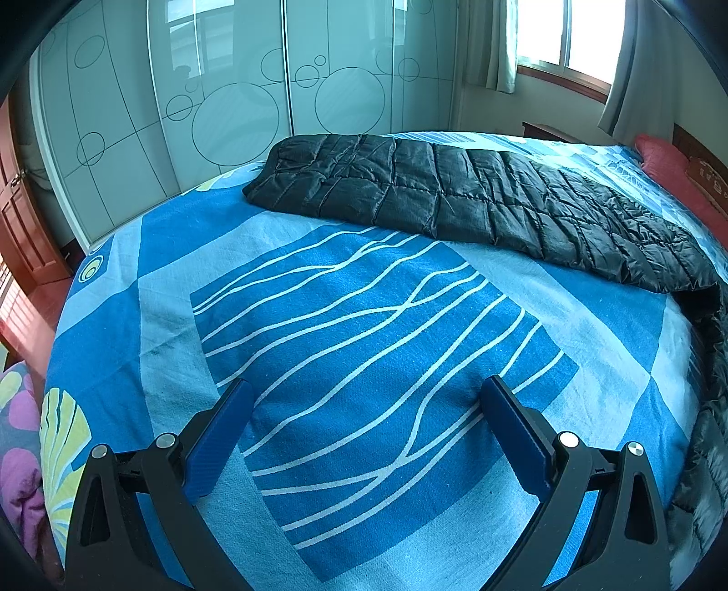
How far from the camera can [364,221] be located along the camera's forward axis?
16.5 cm

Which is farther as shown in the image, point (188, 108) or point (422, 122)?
point (422, 122)

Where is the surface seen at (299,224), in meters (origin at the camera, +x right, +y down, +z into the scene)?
(-0.043, -0.051, 0.170)

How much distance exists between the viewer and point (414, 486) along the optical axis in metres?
0.077

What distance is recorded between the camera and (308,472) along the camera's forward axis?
8.0cm

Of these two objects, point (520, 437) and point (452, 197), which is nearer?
point (520, 437)

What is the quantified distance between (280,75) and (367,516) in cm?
170.1

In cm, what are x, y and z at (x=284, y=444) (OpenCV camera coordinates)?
(-2.9, 5.0, 8.6)

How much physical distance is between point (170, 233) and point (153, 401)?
143 millimetres

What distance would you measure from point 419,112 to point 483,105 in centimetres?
51.5

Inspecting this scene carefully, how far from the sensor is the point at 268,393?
0.099 m

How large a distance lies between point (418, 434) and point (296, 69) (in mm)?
1705

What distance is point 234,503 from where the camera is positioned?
70 millimetres

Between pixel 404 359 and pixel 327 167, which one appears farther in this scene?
pixel 327 167

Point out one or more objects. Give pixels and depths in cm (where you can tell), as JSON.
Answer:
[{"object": "blue patterned bed", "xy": [345, 328], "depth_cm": 11.9}, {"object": "floral cloth", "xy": [17, 436]}]

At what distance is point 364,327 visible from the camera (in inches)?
4.69

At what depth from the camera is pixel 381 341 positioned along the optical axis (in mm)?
114

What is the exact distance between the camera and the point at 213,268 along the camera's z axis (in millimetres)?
147
